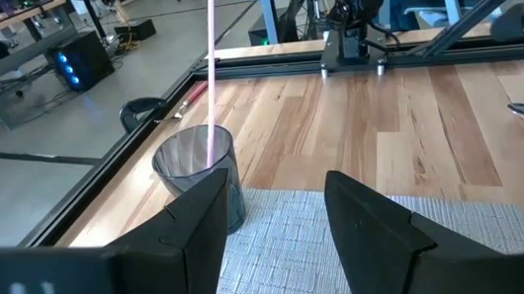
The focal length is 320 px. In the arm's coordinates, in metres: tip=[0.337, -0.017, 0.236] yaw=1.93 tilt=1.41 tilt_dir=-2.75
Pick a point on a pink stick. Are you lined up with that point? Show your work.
Pink stick: pixel (211, 131)
Going straight down, the gripper lands: below the image
Error right in the image: about -0.082 m
Error up in the image: about 0.243 m
Image right, in the arm's axes = (cos(yaw), sin(yaw)) = (cos(1.93), sin(1.93)) = (-0.352, 0.936)
Image up, in the arm's axes = (-sin(yaw), cos(yaw)) = (-0.936, -0.352)
Move = error right * image right + error up * image up = -0.082 * (-0.352, 0.936) + 0.243 * (-0.936, -0.352) = (-0.199, -0.162) m
New position = tip + move = (0.337, -0.017) + (-0.199, -0.162) = (0.138, -0.179) m
Length of the move = sqrt((-0.199)^2 + (-0.162)^2) = 0.257 m
Lined up (within 0.02 m)? 0.257 >= 0.02, so no
